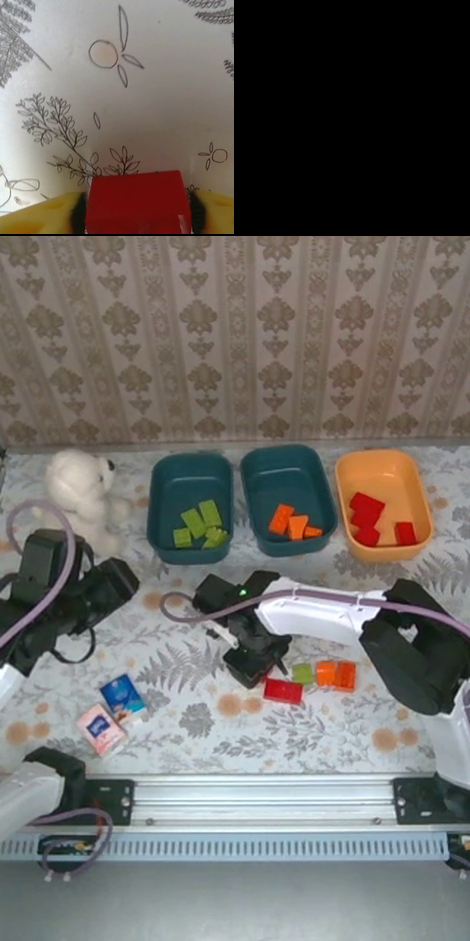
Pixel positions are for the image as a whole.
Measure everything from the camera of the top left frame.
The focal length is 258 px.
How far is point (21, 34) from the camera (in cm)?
7.0
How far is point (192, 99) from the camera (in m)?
0.08
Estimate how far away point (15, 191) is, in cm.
9.3
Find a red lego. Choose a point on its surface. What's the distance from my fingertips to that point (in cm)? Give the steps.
Where the fingertips would meet: at (138, 203), depth ≈ 9.3 cm
Red lego: at (134, 200), depth ≈ 7.9 cm
Ahead = object depth - fingertip depth = 7.9 - 9.3 = -1.4 cm
Right of the fingertips ≈ -0.1 cm
Down from the fingertips ≈ -0.6 cm
Distance = √(ahead² + right² + down²) = √((-1.4)² + (-0.1)² + (-0.6)²) = 1.5 cm
